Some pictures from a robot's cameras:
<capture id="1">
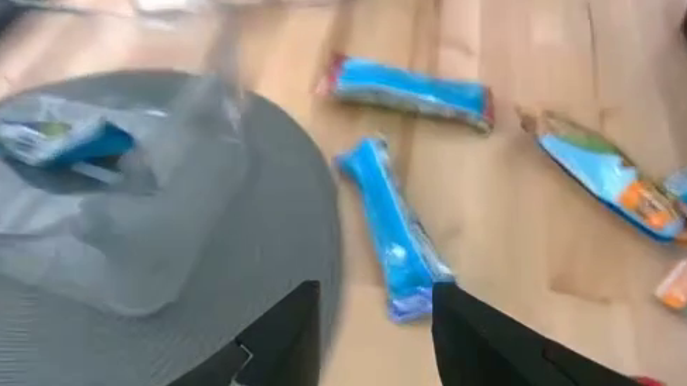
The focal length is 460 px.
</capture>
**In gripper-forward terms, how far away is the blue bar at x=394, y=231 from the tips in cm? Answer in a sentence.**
Along the tool axis, the blue bar at x=394, y=231 sits beyond the tool tip by 14.9 centimeters.

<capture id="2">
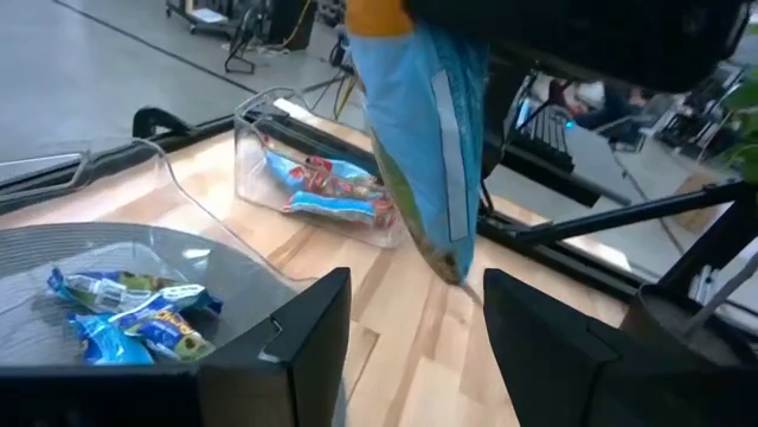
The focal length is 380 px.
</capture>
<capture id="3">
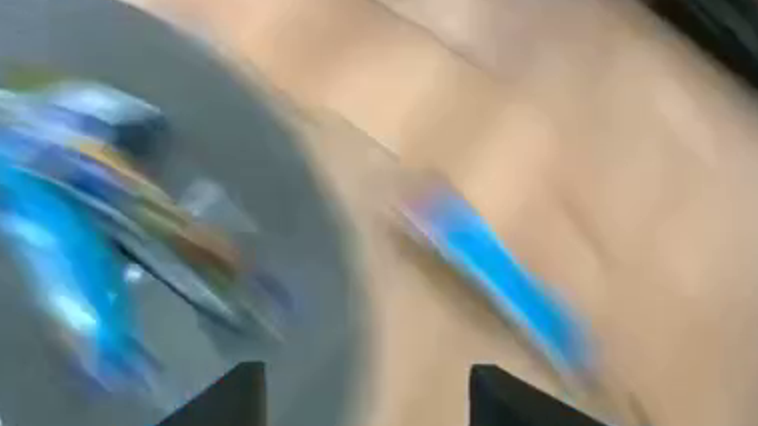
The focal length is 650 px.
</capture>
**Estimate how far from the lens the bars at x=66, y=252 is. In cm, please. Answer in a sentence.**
Along the camera's viewing axis, the bars at x=66, y=252 is 27.9 centimeters out.

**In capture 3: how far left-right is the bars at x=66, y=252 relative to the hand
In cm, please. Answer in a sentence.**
Measured left/right from the fingertips, the bars at x=66, y=252 sits 11.6 centimeters left.

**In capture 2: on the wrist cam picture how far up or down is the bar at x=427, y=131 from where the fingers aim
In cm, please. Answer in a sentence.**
To bring the jaws onto the bar at x=427, y=131 vertically in the wrist view, the gripper should travel 4.5 centimeters up.

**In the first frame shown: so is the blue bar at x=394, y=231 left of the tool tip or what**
no

